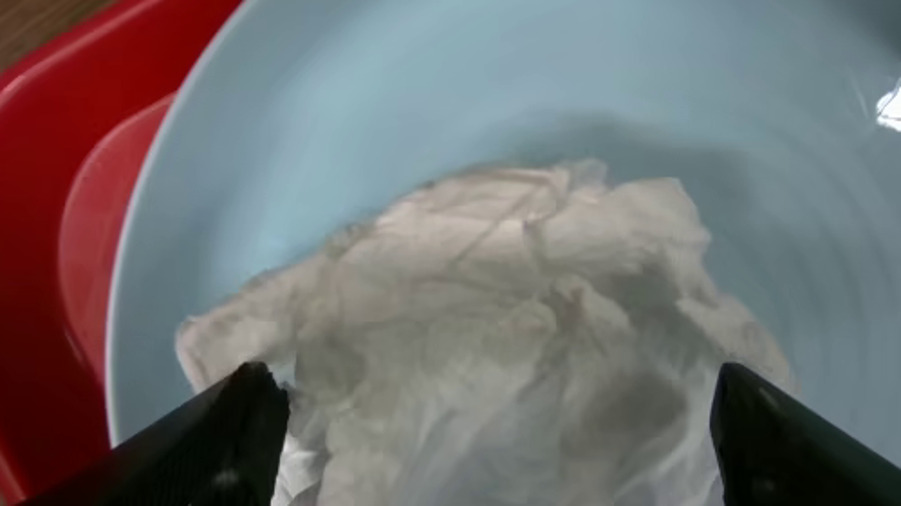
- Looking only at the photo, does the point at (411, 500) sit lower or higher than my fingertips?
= lower
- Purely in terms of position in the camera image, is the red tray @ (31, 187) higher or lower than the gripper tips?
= higher
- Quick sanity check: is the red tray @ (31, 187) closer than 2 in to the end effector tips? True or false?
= false
